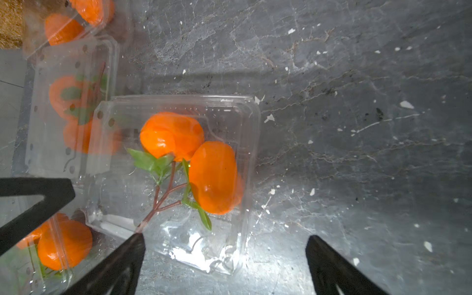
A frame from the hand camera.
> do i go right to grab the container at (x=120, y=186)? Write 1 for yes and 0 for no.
0
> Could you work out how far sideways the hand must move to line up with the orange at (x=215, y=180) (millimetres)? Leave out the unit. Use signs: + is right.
-12
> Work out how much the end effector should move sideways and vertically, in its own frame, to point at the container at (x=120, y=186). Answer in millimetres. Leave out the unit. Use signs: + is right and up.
(-165, -75)
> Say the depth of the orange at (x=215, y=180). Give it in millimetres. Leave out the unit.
152
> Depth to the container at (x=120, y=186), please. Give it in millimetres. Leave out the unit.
253
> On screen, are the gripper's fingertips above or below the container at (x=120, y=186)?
below
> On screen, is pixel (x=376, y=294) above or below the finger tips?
below
